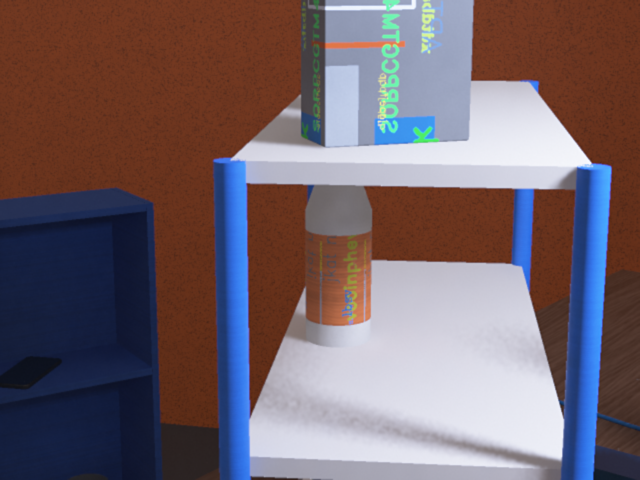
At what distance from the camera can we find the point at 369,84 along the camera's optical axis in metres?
0.605

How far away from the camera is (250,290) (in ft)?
11.096

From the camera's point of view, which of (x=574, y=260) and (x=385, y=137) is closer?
(x=574, y=260)

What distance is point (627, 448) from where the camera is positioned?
1.020 meters

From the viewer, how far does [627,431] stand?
3.469 feet

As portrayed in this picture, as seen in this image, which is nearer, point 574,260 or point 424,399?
point 574,260

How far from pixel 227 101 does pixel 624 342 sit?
2114 millimetres

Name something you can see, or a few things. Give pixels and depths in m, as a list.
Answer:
- bottle [338,266]: 0.759 m

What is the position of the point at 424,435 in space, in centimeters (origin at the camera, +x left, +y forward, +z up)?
(-5.6, 62.8, -10.5)

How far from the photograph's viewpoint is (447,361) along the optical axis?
74.5 centimetres

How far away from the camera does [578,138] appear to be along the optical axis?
10.083ft

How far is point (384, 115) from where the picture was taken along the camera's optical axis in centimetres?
61.1

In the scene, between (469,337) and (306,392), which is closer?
(306,392)

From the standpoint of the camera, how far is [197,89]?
3282mm

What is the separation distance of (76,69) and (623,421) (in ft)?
8.423

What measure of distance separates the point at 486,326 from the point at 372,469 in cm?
24.6

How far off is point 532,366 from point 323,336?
0.138 meters

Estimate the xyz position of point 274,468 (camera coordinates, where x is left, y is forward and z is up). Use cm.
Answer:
(2.3, 60.1, -11.8)
